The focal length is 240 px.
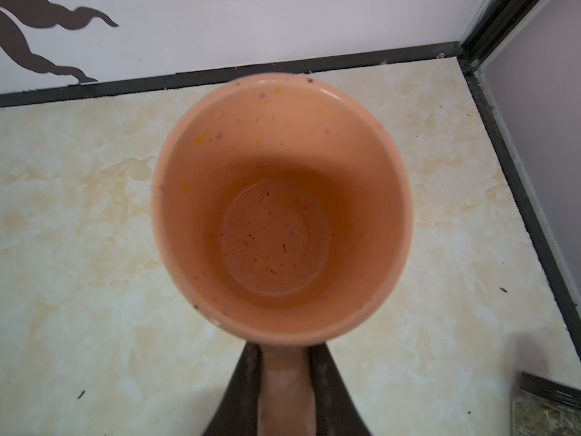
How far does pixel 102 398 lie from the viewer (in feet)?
0.738

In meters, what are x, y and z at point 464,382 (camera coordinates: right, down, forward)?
(0.164, 0.144, 0.240)

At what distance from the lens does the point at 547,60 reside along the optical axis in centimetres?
29.5

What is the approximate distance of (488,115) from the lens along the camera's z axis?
1.112ft

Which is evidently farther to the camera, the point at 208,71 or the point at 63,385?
the point at 208,71

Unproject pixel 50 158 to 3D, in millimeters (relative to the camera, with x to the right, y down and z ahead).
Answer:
(-282, -66, 276)

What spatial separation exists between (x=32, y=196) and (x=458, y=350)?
1.559ft

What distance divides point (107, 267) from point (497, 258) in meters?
0.413

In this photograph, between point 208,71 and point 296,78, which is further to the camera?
point 208,71

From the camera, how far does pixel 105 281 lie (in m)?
0.248

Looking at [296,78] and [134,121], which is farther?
[134,121]

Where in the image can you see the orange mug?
(278, 211)

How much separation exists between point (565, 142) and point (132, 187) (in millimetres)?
505

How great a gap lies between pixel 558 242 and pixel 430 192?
183mm

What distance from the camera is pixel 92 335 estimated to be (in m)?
0.236

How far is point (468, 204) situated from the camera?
11.12 inches

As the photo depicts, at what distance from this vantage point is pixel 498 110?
0.360m

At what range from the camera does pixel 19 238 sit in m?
0.254
